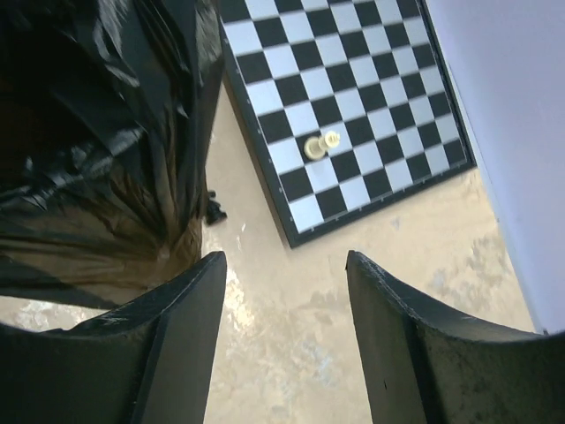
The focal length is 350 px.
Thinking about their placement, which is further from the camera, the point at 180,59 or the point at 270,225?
the point at 270,225

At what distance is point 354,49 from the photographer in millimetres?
444

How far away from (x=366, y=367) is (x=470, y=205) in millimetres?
491

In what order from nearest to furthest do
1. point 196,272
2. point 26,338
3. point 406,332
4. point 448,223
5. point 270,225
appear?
point 26,338, point 406,332, point 196,272, point 270,225, point 448,223

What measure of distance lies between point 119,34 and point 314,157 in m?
0.303

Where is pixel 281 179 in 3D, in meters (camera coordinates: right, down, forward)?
(-0.010, -0.044, 0.404)

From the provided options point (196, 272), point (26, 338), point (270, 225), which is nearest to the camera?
point (26, 338)

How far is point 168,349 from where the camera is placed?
0.079 meters

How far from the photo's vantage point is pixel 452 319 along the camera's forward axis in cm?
7.6

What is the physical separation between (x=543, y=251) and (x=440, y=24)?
1.270ft

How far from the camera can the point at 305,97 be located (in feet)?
1.370

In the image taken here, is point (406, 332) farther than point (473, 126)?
No

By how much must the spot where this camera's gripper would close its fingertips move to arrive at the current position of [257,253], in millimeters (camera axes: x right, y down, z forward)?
(-37, 25, 263)

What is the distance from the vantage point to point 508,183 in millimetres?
548

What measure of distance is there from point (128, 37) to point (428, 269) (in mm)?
475

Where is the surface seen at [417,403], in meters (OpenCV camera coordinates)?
(0.026, 0.038, 0.071)

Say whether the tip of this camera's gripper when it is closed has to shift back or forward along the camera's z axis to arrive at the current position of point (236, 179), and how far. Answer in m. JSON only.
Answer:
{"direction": "forward", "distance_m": 0.257}

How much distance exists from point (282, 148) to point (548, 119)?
36.6 cm

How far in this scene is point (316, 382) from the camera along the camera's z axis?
43.2 centimetres

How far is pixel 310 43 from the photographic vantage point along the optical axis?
1.387 feet

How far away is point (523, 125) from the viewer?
0.495 meters

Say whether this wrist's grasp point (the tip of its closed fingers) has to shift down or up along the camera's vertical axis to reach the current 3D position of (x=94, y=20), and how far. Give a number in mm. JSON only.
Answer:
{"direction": "up", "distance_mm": 87}

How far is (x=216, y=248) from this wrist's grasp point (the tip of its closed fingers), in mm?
260

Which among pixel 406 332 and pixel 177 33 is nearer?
pixel 406 332

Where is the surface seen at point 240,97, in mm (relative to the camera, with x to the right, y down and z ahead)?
(-55, -135, 392)

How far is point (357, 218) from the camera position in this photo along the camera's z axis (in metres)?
0.437

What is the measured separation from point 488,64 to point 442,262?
297 millimetres
